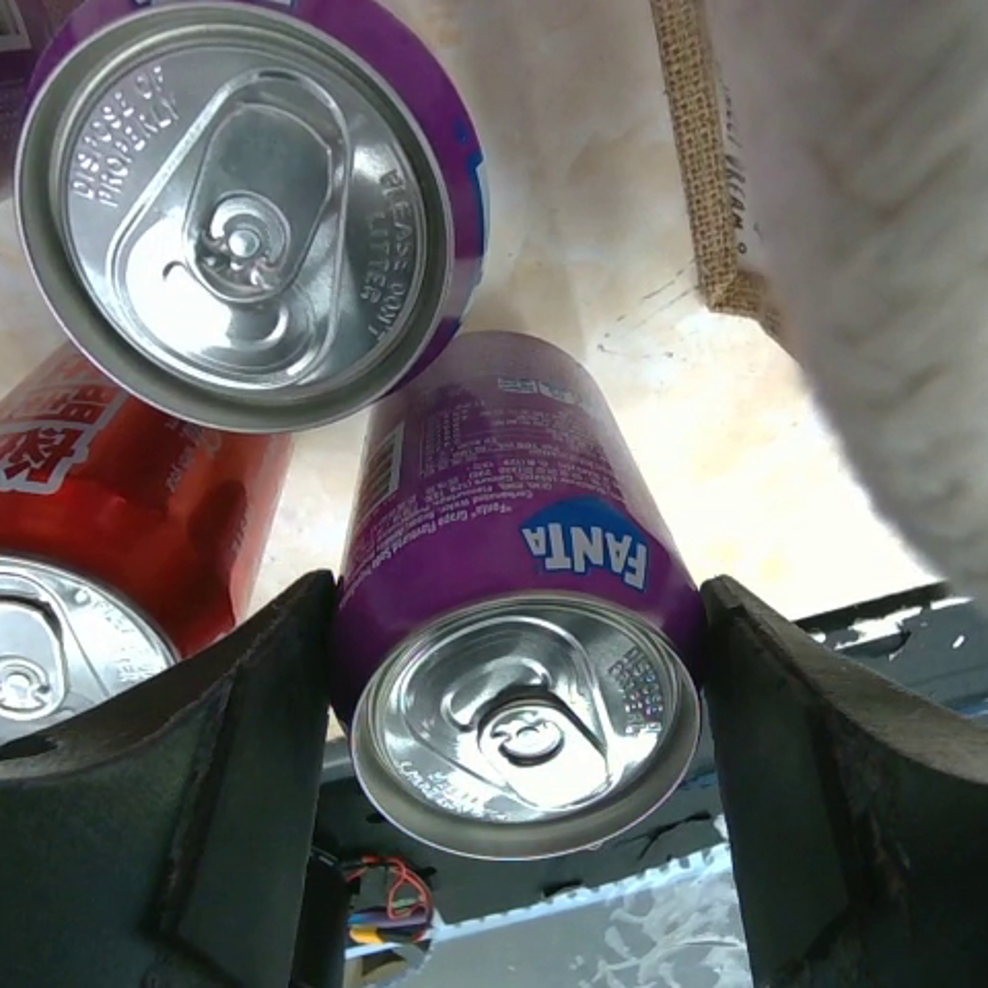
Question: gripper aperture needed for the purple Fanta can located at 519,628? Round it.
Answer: 6 cm

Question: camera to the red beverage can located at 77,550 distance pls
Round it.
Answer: 13 cm

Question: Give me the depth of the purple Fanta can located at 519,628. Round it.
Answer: 12 cm

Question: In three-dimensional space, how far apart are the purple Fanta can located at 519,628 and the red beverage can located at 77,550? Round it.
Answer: 7 cm

